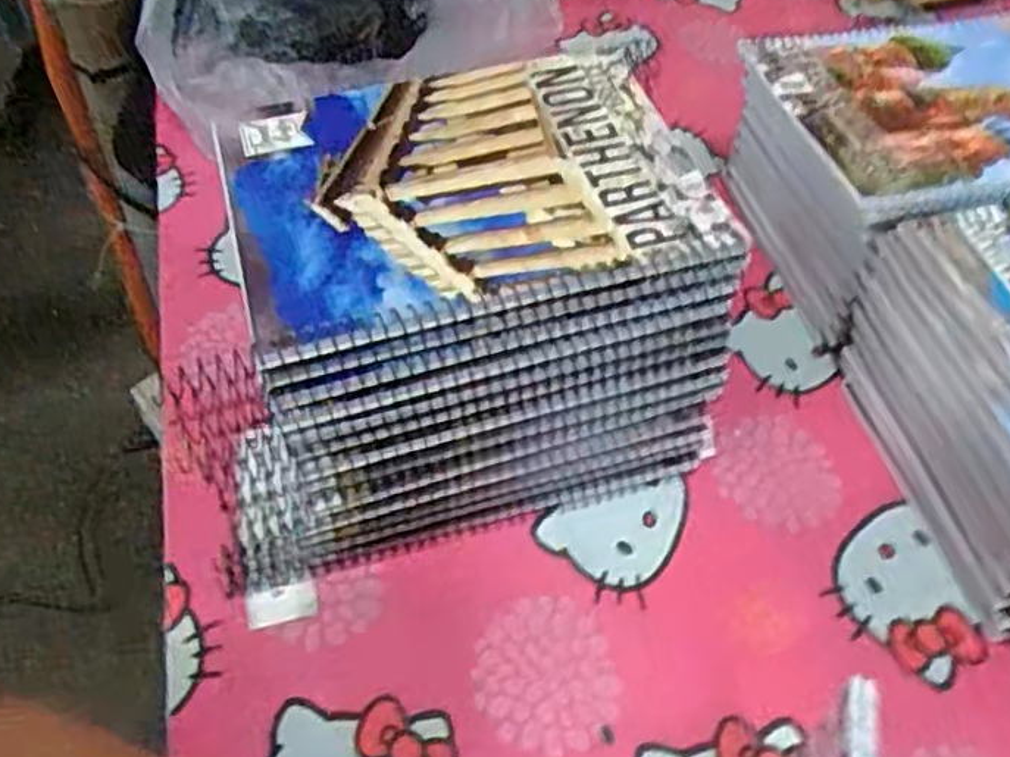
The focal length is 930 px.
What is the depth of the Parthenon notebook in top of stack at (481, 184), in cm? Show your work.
Edges: (250, 327), (726, 207)
Physical span ≈ 21.2 cm
Span in the image = √((726 − 250)² + (327 − 207)²) = 491 px
Distance from the camera = focal length × physical span / span in the image = 930 × 21.2 / 491 = 40.2 cm
